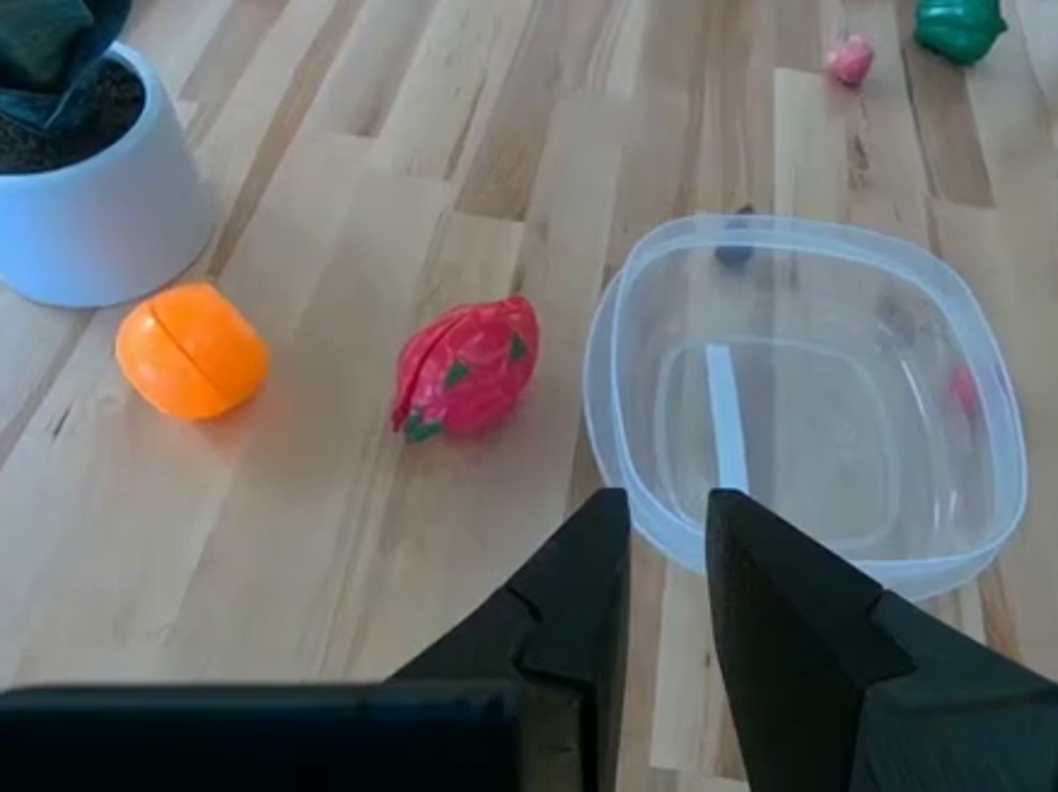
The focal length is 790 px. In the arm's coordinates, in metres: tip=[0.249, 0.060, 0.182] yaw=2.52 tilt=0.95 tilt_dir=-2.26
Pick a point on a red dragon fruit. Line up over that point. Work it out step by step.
Red dragon fruit: pixel (472, 353)
Where the gripper would land: (585, 768)
Offset right in the picture ≈ -0.050 m
Offset up in the picture ≈ 0.139 m
Picture right, in the arm's axes = (cos(yaw), sin(yaw)) = (cos(2.52), sin(2.52)) = (-0.813, 0.582)
Picture up, in the arm's axes = (-sin(yaw), cos(yaw)) = (-0.582, -0.813)
Move = offset right · picture right + offset up · picture up = -0.050 · (-0.813, 0.582) + 0.139 · (-0.582, -0.813) = (-0.040, -0.142) m
New position = tip + move = (0.249, 0.060) + (-0.040, -0.142) = (0.209, -0.082) m
Distance to move = √((-0.040)² + (-0.142)²) = 0.148 m
Already lined up (within 0.02 m)? 0.148 ≥ 0.02, so no
